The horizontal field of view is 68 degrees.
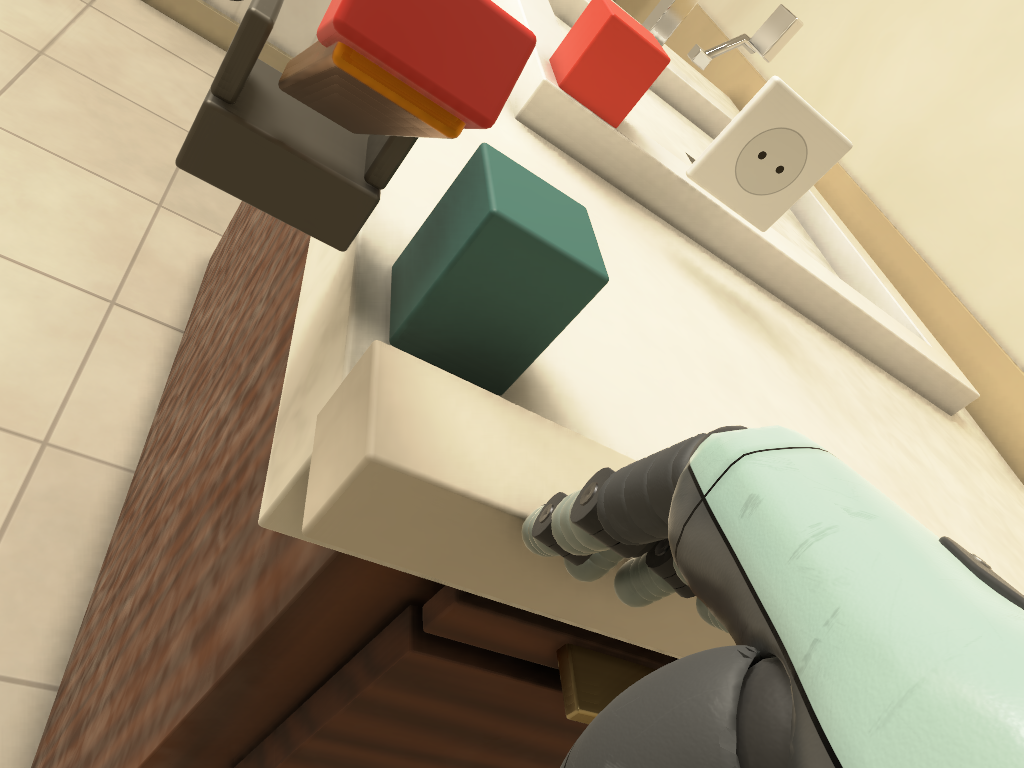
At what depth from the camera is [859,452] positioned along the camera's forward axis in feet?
1.74

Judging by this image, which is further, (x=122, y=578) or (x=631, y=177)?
(x=122, y=578)

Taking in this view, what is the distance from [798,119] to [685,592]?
407 mm

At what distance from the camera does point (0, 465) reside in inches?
42.13

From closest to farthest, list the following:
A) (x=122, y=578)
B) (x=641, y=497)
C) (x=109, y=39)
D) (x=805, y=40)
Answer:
(x=641, y=497)
(x=122, y=578)
(x=805, y=40)
(x=109, y=39)

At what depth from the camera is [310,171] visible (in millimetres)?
245

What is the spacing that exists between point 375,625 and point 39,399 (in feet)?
3.33

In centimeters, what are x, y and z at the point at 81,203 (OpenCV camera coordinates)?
(-84.7, -35.5, 150.4)

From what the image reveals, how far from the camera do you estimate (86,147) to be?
63.88 inches

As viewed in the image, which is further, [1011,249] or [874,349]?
[1011,249]

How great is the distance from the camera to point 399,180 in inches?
14.33

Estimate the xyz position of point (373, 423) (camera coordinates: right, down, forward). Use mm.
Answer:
(-38, 11, 208)

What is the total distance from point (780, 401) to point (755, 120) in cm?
18.8

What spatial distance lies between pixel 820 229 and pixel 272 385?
744 mm

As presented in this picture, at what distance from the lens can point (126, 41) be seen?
199.3 centimetres

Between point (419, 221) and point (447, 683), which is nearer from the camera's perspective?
point (419, 221)

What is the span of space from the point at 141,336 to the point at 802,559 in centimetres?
146.5

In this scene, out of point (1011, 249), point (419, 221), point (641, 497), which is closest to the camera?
point (641, 497)

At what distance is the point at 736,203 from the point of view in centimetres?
55.1

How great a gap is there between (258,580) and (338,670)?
69mm

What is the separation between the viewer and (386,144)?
0.25 m

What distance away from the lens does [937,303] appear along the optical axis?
977 mm

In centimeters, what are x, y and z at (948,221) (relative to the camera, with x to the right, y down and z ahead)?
(58.1, -21.6, 101.8)
